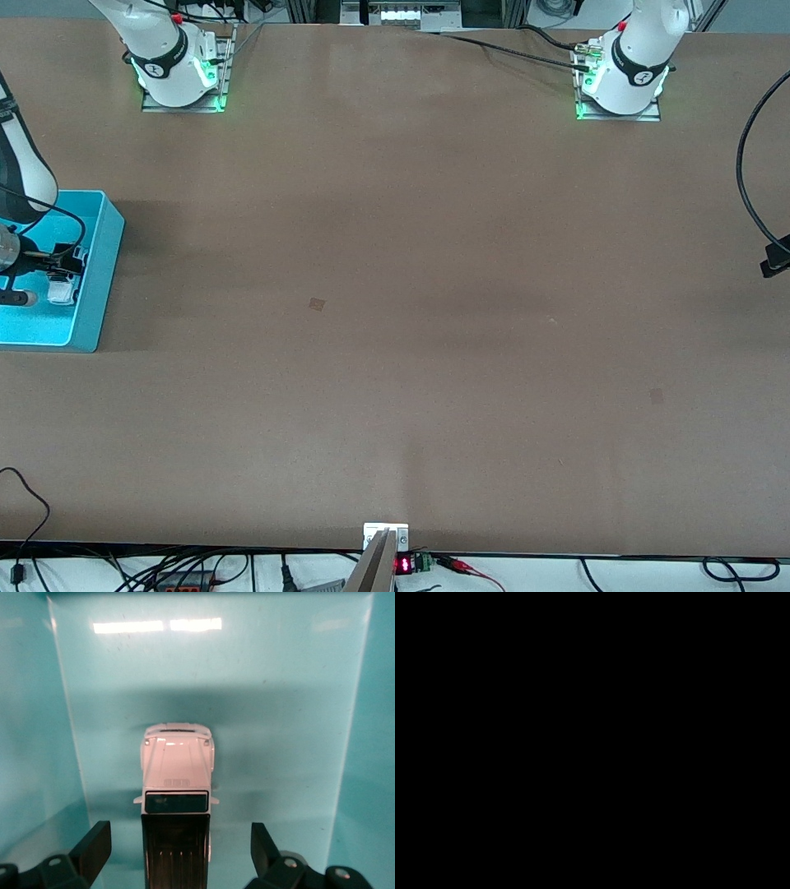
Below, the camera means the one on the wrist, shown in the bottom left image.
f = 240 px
Operator: Please tell me how far I should go up or down in the gripper's frame to center on the white jeep toy at (178, 777). Reply in plain English.
Robot: In the end effector's frame, the white jeep toy at (178, 777)'s up/down displacement from the approach line is 3.8 cm up.
Operator: Along the viewing direction, how far away is the white jeep toy at (178, 777)? Reply in plain English.
Robot: The camera is separated from the white jeep toy at (178, 777) by 15.1 cm.
